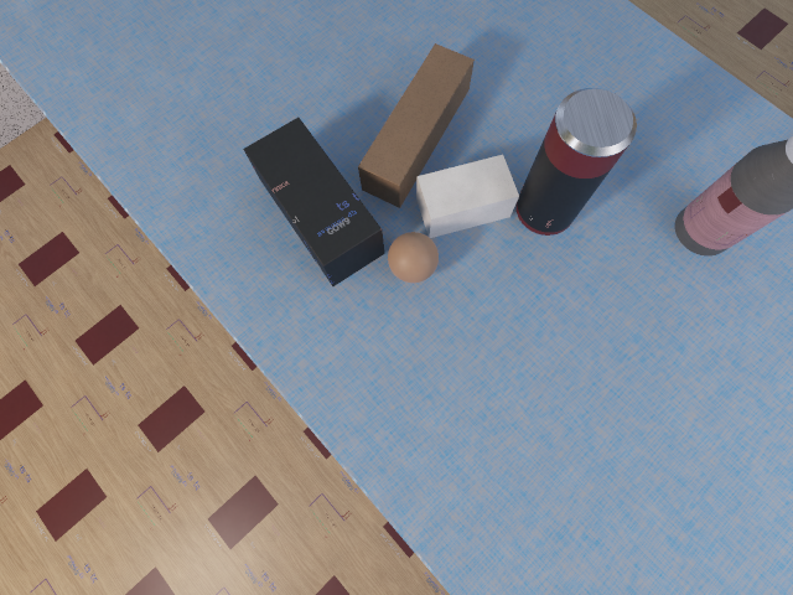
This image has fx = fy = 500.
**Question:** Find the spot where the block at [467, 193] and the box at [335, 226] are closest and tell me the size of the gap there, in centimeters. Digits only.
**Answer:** 4

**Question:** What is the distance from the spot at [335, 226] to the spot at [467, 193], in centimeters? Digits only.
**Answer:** 11

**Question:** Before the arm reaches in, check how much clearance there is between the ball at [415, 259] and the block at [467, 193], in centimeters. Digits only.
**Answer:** 1

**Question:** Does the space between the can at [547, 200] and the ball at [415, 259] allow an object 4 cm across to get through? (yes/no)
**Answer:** Yes.

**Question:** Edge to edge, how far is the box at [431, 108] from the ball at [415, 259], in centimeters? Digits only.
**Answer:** 4

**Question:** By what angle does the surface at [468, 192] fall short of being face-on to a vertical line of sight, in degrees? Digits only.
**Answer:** 0

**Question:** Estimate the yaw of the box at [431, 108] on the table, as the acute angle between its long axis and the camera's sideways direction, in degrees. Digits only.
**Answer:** 62

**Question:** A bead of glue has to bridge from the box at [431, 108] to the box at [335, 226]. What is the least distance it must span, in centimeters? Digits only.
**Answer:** 2

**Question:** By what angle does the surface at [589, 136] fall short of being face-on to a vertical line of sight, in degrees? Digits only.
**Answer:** 0

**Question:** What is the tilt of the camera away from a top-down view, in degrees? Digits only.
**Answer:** 17

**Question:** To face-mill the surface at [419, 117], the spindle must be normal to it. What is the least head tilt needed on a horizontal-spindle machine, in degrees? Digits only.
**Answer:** 90

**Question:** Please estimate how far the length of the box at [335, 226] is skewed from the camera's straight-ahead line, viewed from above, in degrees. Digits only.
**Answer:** 31

